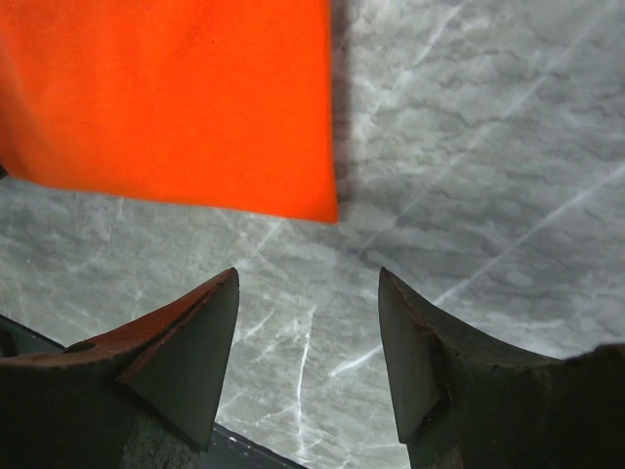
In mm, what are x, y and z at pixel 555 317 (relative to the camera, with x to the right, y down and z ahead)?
(96, 34, 155)

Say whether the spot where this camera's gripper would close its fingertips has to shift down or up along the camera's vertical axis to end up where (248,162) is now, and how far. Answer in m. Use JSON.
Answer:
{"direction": "up", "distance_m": 0.046}

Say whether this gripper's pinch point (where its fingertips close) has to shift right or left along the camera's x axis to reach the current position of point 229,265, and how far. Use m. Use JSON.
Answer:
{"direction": "left", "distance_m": 0.043}

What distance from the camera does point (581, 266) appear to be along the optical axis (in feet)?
0.467

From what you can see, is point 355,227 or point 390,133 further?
point 355,227

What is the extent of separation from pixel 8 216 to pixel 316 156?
22.7 cm

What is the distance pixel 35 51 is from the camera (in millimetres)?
159

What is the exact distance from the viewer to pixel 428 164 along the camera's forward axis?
14.3 cm

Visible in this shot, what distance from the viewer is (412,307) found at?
0.340 ft

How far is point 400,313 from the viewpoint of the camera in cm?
10.5

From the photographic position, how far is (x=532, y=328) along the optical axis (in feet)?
0.528

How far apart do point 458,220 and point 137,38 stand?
0.140m

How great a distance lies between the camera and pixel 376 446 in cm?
23.4

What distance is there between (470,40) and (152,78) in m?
0.116

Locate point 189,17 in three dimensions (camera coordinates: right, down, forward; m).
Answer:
(-0.045, -0.075, 0.132)

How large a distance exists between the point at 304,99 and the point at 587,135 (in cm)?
9.3

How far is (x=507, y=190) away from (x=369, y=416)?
154 mm

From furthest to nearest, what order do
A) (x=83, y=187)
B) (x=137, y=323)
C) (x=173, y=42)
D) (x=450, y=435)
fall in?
(x=83, y=187)
(x=173, y=42)
(x=137, y=323)
(x=450, y=435)

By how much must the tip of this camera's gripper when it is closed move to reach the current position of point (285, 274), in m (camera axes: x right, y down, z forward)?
(-0.012, 0.002, 0.042)

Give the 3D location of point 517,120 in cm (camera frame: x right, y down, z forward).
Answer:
(6.6, -3.7, 12.7)

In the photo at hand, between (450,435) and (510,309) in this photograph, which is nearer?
(450,435)

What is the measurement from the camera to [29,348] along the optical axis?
0.323 meters

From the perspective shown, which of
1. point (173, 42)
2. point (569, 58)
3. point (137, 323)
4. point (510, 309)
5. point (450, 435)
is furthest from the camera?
point (510, 309)

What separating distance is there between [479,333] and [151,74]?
145 millimetres

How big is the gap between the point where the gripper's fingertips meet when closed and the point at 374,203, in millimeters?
42

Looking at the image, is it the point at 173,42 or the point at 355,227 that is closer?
the point at 173,42

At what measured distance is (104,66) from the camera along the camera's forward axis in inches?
5.97
